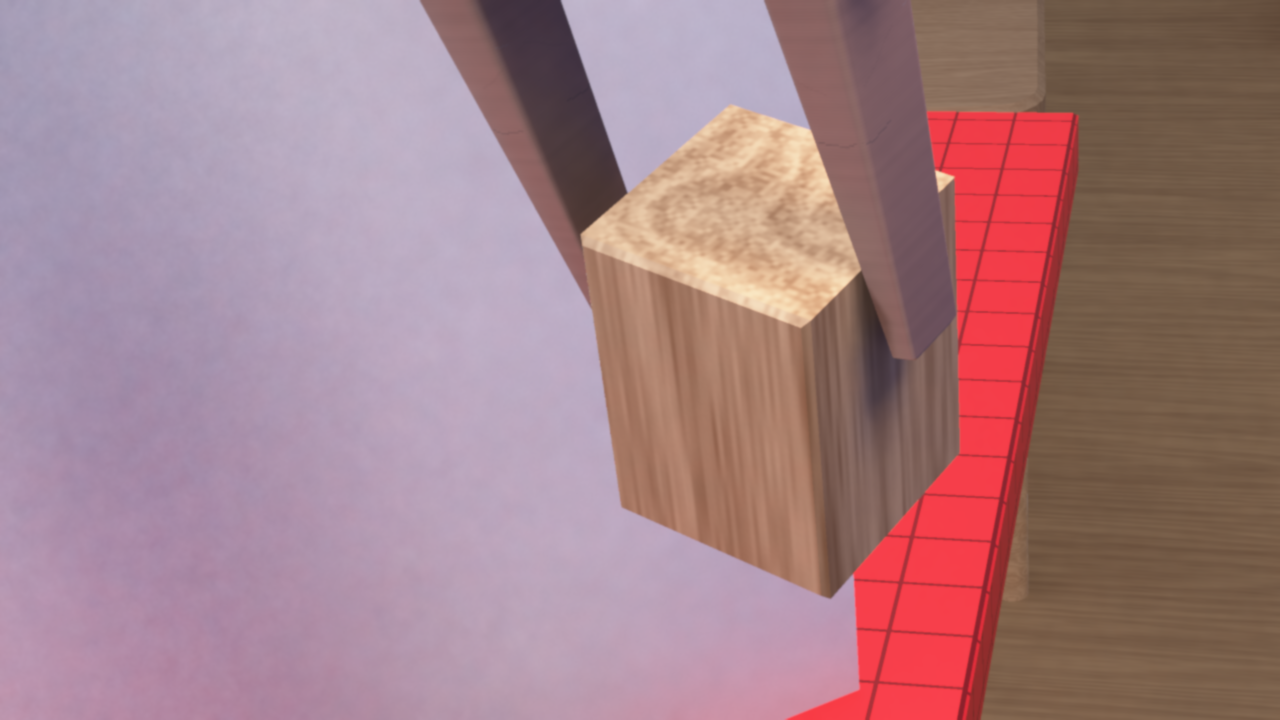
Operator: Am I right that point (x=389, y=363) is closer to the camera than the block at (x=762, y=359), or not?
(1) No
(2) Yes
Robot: 1
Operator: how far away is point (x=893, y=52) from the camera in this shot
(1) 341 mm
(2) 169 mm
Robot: 1
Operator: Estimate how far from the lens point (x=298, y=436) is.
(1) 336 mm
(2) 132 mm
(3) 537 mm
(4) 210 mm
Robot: 3
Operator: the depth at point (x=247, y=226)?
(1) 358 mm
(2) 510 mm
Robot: 2
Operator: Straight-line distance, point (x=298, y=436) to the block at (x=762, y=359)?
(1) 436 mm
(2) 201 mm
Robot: 2
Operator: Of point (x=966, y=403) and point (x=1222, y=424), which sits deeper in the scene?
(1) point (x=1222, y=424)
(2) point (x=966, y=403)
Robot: 1
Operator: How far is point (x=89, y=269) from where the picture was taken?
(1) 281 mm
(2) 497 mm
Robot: 2
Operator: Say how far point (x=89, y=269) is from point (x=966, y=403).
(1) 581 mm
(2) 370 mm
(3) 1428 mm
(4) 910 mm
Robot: 2
